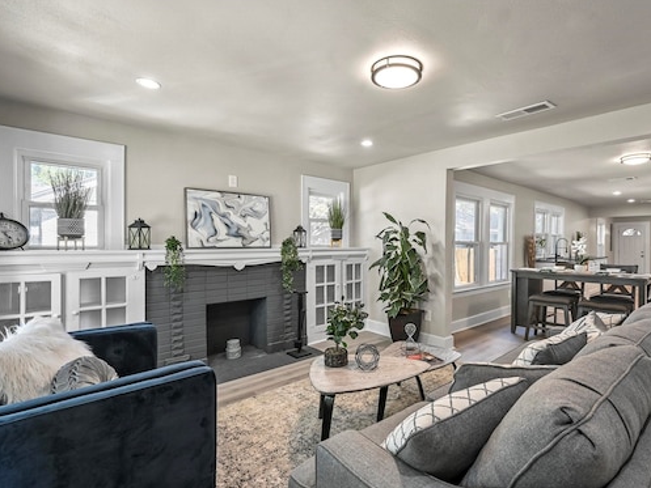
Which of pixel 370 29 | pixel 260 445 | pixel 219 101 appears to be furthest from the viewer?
pixel 219 101

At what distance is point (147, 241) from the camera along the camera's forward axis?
3695 millimetres

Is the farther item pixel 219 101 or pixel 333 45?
pixel 219 101

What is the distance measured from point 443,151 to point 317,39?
2.59 meters

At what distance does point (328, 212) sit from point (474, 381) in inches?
160

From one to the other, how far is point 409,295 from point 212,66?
10.1 feet

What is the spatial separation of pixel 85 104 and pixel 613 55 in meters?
3.80

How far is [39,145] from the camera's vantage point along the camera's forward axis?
331 centimetres

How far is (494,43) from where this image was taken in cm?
201

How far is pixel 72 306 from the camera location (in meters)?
3.23

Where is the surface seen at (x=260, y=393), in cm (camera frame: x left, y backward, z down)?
(53, -311, 124)

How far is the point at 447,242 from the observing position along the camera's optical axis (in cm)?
425

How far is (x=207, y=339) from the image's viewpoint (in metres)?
4.24

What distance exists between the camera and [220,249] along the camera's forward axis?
4.02 meters

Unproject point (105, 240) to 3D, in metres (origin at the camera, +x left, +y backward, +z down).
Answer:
(2.01, -3.63, -0.03)

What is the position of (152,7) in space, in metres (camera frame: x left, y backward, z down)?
(0.82, -1.88, -1.15)

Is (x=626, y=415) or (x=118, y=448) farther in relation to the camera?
(x=118, y=448)

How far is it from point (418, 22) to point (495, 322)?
5014 mm

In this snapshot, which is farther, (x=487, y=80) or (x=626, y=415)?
(x=487, y=80)

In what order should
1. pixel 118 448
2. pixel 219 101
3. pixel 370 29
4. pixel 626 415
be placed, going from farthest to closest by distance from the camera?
pixel 219 101 → pixel 370 29 → pixel 118 448 → pixel 626 415

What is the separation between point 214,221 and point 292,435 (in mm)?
2480

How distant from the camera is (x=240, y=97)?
293 centimetres

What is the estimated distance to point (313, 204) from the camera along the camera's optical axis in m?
5.06
